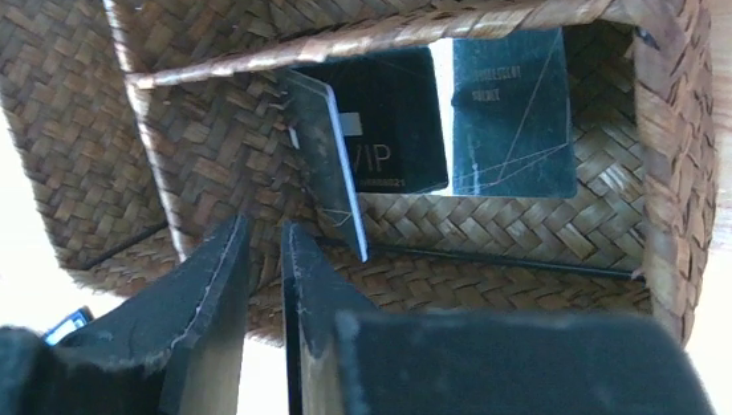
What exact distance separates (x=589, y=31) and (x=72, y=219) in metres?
0.242

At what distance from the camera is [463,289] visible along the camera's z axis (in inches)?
8.35

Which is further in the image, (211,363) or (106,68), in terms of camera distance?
(106,68)

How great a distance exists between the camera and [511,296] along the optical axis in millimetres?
203

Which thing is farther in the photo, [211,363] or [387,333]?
[211,363]

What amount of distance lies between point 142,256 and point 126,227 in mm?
24

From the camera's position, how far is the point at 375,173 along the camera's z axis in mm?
207

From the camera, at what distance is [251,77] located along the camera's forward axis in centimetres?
23.0

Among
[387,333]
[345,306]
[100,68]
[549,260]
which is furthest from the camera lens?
[100,68]

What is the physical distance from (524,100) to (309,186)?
0.363 ft

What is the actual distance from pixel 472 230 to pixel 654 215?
11.4cm

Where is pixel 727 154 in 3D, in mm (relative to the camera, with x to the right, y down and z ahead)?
(102, -16, 177)

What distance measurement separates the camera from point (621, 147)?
189 millimetres

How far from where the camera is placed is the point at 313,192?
25.3 cm

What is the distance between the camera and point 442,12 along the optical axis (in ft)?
0.461

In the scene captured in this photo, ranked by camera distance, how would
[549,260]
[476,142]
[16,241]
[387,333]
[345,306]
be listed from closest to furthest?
[387,333]
[345,306]
[476,142]
[549,260]
[16,241]

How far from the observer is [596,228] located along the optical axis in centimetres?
20.4

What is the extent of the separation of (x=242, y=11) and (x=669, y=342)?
8.47 inches

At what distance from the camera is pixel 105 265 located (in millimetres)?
279

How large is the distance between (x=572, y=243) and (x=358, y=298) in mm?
137

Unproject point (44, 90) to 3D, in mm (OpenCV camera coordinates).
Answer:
(-157, -57, 256)

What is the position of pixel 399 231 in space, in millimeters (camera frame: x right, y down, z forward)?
(13, 10, 246)

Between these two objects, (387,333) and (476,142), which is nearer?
(387,333)
